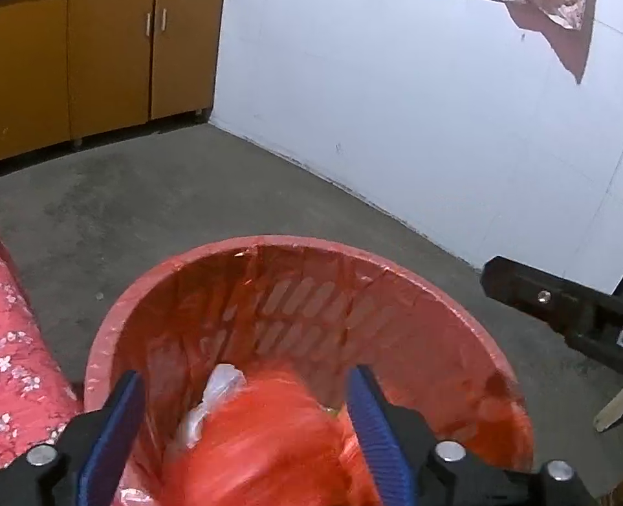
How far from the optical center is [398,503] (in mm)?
68

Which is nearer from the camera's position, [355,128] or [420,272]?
[420,272]

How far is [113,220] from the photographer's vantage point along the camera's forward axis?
1.126 m

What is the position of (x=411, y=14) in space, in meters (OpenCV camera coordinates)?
(0.357, -0.777, 1.119)

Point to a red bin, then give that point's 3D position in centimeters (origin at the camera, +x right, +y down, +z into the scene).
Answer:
(378, 267), at (5.6, 1.2, 32.6)

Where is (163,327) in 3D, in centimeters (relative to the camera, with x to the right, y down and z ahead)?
(-10.2, 5.1, 26.0)

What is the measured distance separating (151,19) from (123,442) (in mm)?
1758

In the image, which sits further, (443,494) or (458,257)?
(458,257)

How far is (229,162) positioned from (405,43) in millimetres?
852

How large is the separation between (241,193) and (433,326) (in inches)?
46.48

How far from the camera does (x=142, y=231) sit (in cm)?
111.5

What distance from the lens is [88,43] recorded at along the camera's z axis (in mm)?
1222

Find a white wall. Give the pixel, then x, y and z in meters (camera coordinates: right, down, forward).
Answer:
(443, 112), at (0.439, -0.453, 1.195)

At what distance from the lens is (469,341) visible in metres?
0.284

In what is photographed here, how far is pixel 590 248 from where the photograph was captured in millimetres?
1007

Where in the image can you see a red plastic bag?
(255, 481)

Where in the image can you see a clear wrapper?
(217, 390)

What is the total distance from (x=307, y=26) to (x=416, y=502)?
5.286 ft

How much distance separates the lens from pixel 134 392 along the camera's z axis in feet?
0.312

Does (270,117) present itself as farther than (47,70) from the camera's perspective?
Yes

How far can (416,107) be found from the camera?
125.0 centimetres
